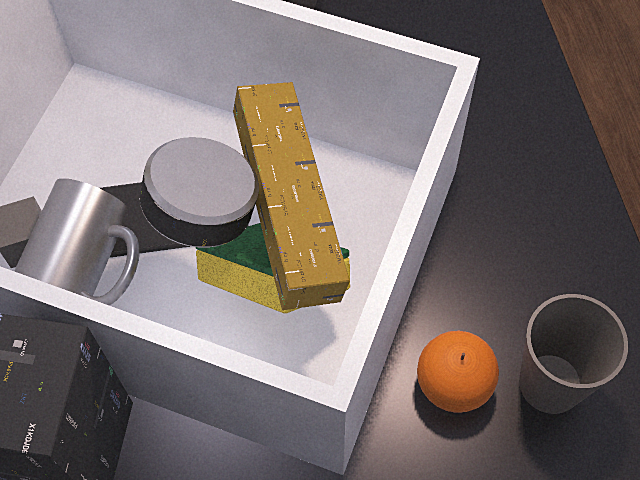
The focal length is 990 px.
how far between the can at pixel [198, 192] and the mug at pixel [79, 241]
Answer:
Approx. 13.9 centimeters
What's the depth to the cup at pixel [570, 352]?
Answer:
Approx. 81.2 centimeters
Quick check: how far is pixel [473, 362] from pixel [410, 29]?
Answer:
Approx. 37.8 centimeters
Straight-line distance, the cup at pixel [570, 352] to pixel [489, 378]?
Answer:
Approx. 8.6 centimeters
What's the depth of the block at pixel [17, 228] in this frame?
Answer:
Approx. 84.3 centimeters
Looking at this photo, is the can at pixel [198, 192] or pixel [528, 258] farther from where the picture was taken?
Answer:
Pixel [528, 258]
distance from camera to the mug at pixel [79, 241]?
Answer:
Approx. 79.5 centimeters
